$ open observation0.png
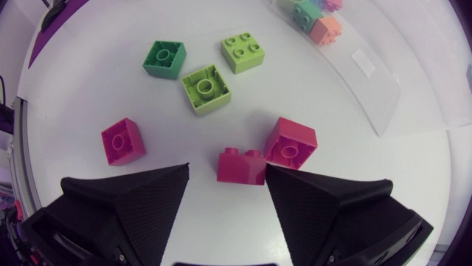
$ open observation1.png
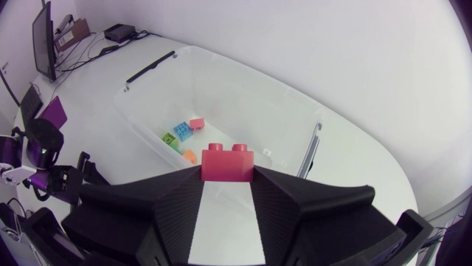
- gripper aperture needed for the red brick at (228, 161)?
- 18 mm.
